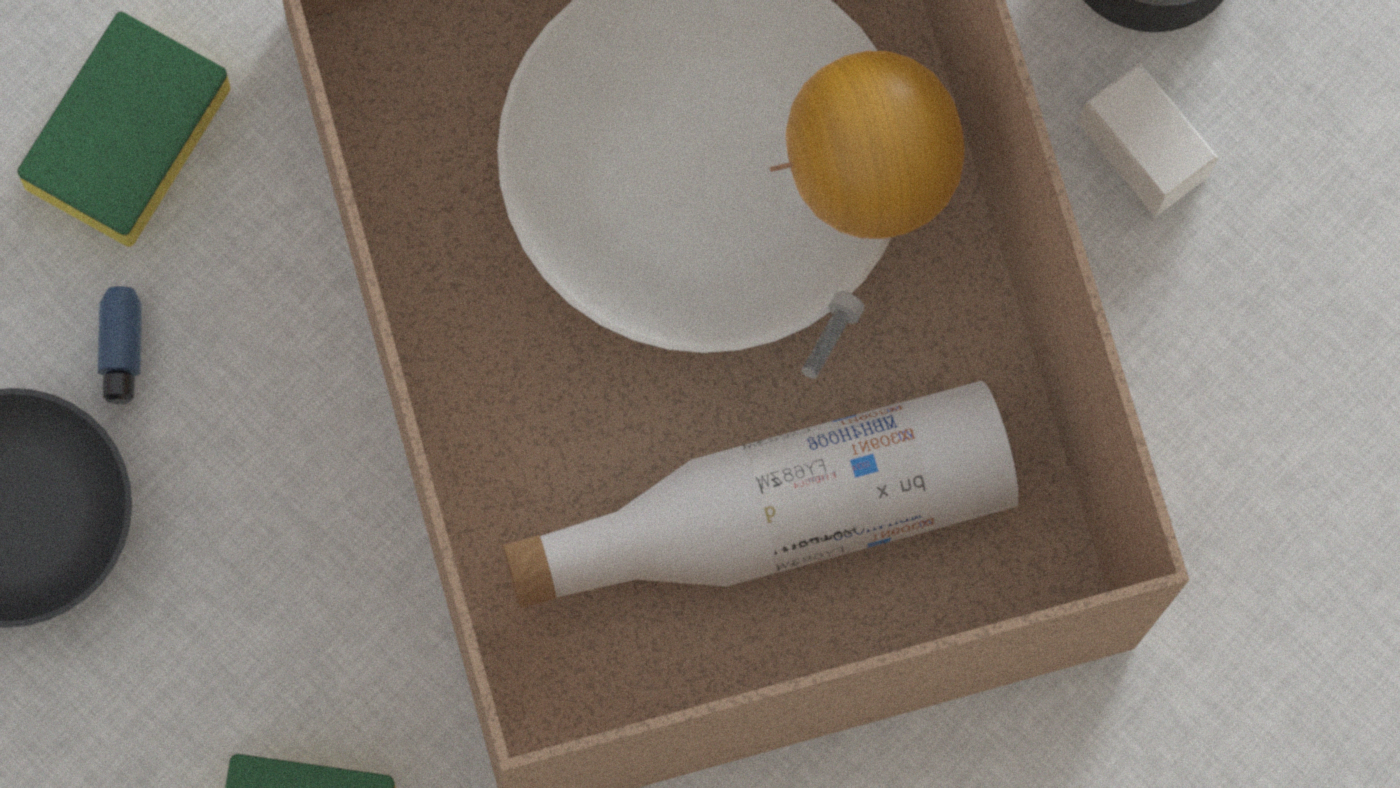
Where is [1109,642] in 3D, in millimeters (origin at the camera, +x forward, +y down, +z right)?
(1818, 112, 184)

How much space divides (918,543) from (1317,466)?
0.192 m

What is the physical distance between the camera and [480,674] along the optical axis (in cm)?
168.1

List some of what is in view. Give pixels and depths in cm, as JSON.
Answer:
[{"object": "bowl", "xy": [677, 168], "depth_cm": 190.4}, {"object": "plug", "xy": [119, 343], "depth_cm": 186.3}]

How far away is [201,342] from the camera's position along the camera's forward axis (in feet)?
6.183

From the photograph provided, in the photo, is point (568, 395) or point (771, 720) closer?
point (771, 720)

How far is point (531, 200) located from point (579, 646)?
20.7cm

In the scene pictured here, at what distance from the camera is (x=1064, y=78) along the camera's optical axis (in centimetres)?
192.8

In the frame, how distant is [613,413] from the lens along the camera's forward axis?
188.0 centimetres

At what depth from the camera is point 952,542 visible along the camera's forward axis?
1871 mm

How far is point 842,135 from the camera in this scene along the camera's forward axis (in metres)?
1.774

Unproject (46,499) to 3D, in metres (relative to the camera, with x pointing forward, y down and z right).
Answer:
(1.861, 0.049, -0.301)

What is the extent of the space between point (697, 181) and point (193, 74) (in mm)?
241

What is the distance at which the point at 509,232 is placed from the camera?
189.9 cm

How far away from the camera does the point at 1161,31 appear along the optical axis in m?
1.934

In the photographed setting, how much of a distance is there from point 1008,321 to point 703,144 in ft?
0.546

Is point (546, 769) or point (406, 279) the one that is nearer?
point (546, 769)

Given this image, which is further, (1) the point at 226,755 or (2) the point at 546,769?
(1) the point at 226,755
